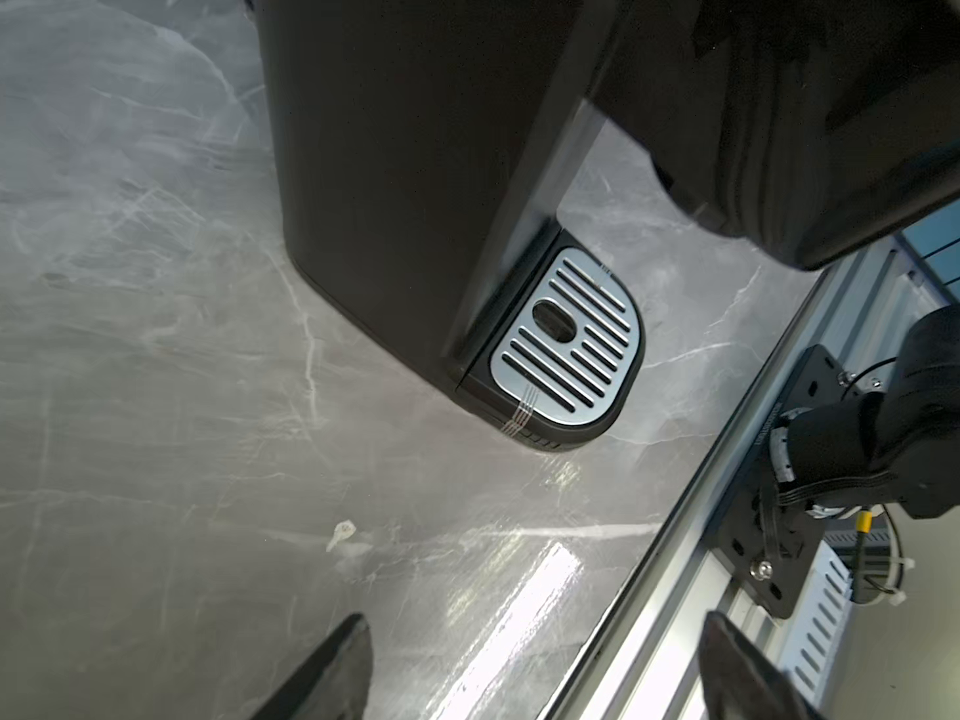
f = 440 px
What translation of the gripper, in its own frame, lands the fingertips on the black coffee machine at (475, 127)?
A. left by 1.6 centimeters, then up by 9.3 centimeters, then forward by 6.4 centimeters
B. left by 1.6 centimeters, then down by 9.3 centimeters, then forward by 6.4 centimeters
A
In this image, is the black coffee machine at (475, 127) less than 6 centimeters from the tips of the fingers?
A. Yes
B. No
B
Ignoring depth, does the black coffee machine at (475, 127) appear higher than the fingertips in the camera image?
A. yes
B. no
A
